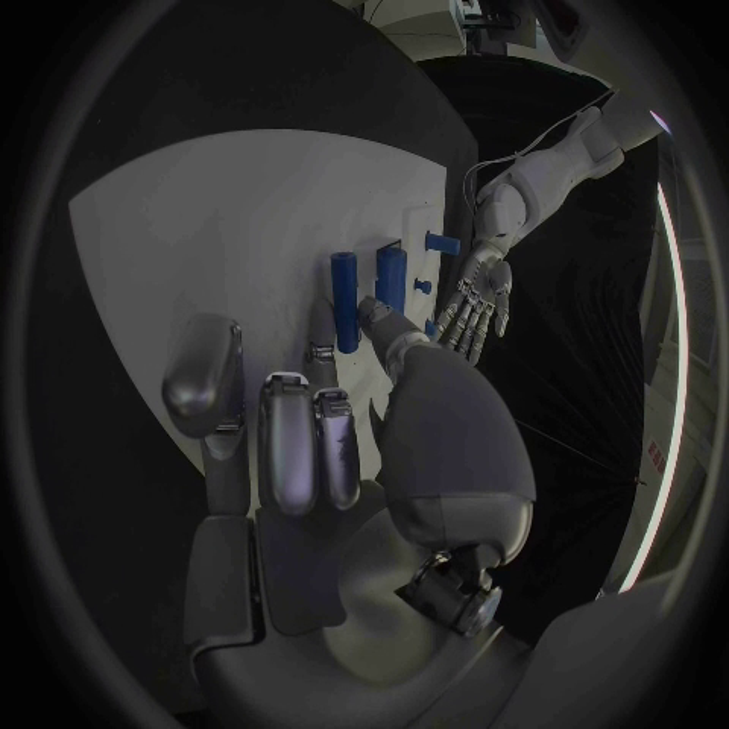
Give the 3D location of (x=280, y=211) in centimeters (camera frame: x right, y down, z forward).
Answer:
(-4.4, -6.7, 9.6)

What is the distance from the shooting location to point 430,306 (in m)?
0.35

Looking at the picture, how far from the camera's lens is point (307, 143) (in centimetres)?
9.2

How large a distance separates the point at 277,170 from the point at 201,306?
6.8 cm

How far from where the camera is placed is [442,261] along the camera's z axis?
0.35m

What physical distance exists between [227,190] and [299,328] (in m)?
0.08

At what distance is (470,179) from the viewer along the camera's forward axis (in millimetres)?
412

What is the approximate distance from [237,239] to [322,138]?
7.6 cm

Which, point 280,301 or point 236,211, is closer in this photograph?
point 236,211

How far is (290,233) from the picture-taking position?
0.345ft

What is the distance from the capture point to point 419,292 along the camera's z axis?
283 millimetres

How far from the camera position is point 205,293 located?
7.7 centimetres

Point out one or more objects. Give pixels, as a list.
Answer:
- blue block (345, 296)

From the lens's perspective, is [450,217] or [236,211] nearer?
[236,211]

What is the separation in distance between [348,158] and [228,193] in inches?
3.54

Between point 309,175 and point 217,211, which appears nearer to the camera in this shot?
point 217,211

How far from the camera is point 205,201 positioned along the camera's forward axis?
6.4 centimetres

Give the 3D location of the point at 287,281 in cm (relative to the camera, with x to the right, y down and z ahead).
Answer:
(-4.3, -4.0, 11.5)
